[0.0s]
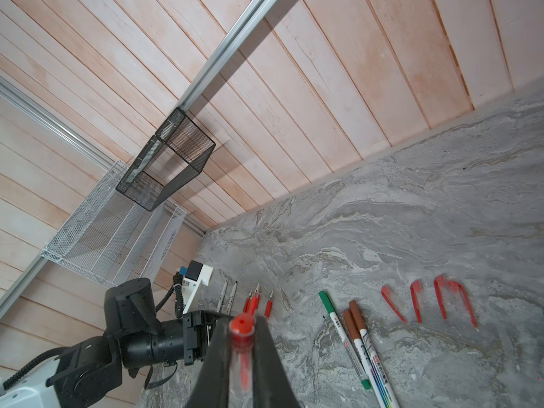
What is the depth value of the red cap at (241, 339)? 3.1 inches
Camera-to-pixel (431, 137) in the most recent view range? 18.9 inches
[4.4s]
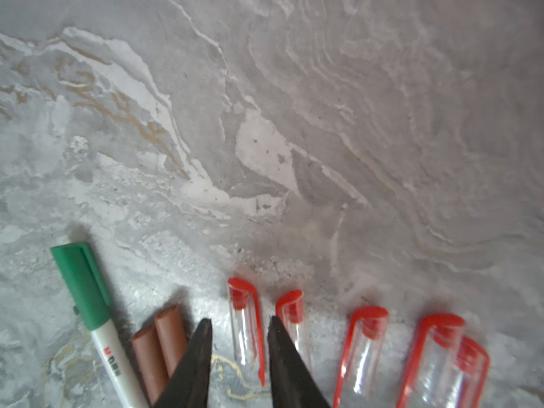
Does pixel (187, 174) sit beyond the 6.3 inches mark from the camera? no
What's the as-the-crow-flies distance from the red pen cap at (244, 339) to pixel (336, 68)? 4.7 inches
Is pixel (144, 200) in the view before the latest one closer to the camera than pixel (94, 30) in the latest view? no
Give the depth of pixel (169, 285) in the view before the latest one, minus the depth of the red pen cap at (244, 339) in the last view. 29.4 inches
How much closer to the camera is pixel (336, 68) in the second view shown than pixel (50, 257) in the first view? 17.9 inches
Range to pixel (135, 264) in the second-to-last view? 28.2 inches
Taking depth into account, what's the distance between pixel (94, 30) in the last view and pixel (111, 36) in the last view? 0.3 inches
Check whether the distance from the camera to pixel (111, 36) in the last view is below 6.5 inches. yes
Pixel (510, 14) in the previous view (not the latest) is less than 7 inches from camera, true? no
